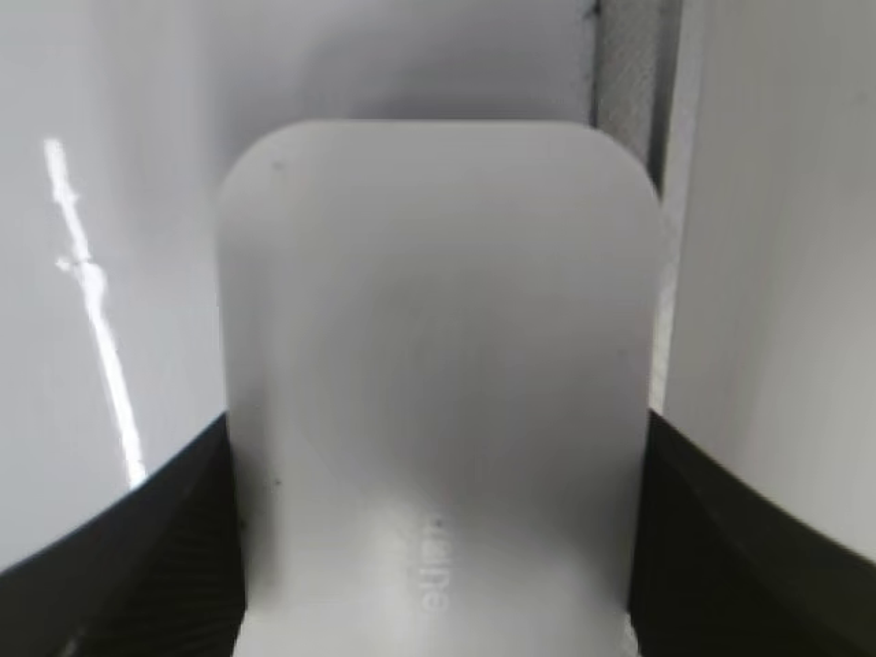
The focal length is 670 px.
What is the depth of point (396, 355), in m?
0.094
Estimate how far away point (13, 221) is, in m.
0.145
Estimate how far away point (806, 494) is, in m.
0.160
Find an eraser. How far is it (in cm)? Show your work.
Location: (438, 398)
Endpoints: (227, 388), (648, 388)
Apparent span = 648 - 227 = 421 px
Real span ≈ 6.0 cm
Distance = focal length · real span / apparent span = 670 · 6.0 / 421 = 9.5 cm
